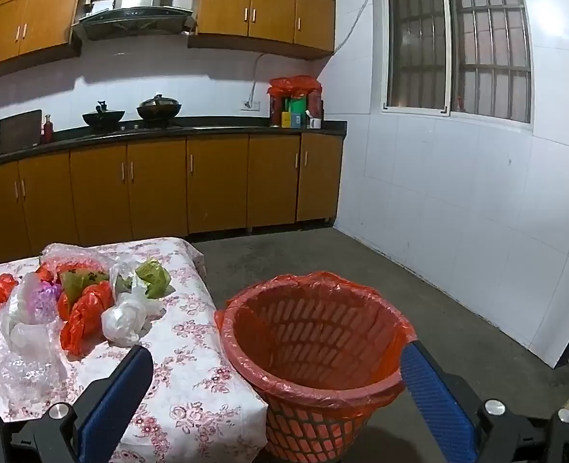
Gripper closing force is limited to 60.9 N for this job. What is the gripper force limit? 60.9 N
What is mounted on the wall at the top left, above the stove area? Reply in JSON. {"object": "range hood"}
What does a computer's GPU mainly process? Graphics and parallel computations
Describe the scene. A kitchen with brown cabinets, a dark countertop and white tiled walls. In front, a table with a floral cloth holds several plastic bags, and an empty red basket stands beside it. Two dark gripper fingers with blue pads show at the bottom edge.
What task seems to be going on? The robot seems to be about to move plastic bags from the table into the basket.
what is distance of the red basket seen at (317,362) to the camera ~54.8 cm.
